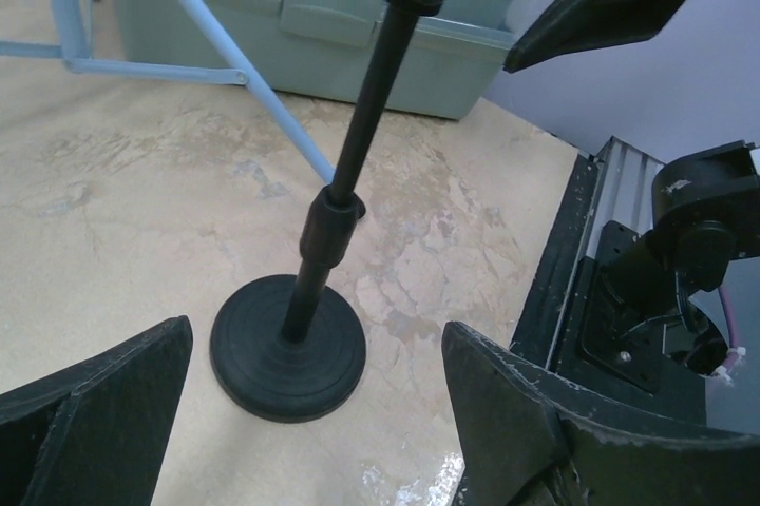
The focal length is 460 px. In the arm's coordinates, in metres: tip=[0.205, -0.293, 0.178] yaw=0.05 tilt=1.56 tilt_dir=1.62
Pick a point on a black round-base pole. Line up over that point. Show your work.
Black round-base pole: pixel (287, 332)
Spot straight below the gripper: (269, 476)
Error right in the image ≈ 0.002 m
Error up in the image ≈ 0.082 m
Image right, in the arm's axes = (cos(yaw), sin(yaw)) = (cos(0.05), sin(0.05)) = (0.999, 0.050)
Image up, in the arm's axes = (-sin(yaw), cos(yaw)) = (-0.050, 0.999)
Move = error right · image right + error up · image up = 0.002 · (0.999, 0.050) + 0.082 · (-0.050, 0.999) = (-0.002, 0.082) m
Target = tip + move = (0.205, -0.293) + (-0.002, 0.082) = (0.203, -0.211) m
Distance to move = √((-0.002)² + 0.082²) = 0.082 m
Lined up before moving (within 0.02 m)? 0.082 ≥ 0.02, so no
